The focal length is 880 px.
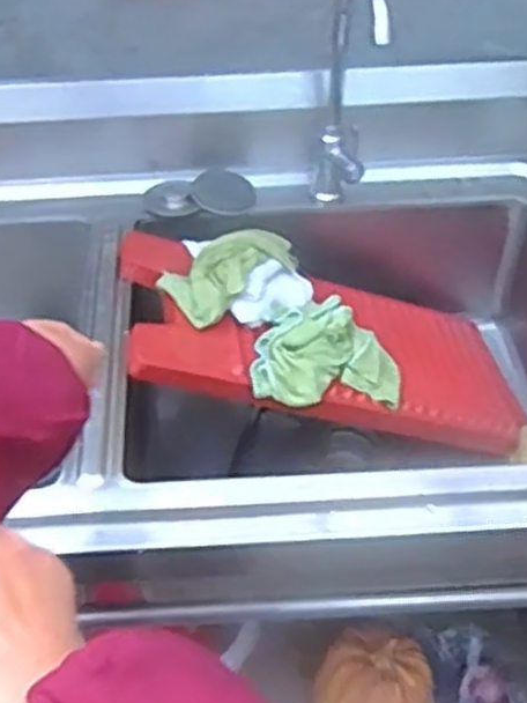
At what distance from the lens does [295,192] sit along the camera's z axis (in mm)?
1089

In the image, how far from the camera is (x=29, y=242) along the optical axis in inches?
43.73

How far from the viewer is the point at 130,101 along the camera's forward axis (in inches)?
42.63

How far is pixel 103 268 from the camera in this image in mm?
986

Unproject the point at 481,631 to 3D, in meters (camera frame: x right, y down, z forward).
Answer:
(0.319, 0.408, 1.360)

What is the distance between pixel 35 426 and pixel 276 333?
1.660 feet

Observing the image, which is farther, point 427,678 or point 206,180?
point 427,678

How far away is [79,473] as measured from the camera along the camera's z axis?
795 mm

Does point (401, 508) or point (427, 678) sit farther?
point (427, 678)

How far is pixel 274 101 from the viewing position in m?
1.091

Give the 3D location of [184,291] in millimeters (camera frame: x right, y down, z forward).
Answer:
(-85, -65, 939)

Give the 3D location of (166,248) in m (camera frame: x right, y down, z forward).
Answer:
(-0.112, -0.120, 1.007)

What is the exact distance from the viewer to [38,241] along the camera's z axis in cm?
111.0

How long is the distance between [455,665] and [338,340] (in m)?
0.623

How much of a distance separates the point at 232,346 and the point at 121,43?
0.428 m

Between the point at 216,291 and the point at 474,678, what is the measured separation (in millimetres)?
747

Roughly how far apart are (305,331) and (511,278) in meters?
0.358

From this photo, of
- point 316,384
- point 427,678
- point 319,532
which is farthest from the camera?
point 427,678

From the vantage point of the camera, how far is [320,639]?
140.1cm

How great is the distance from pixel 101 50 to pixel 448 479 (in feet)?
2.203

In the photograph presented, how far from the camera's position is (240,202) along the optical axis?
1077 millimetres

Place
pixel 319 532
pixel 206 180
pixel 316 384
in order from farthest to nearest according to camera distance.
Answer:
pixel 206 180, pixel 316 384, pixel 319 532
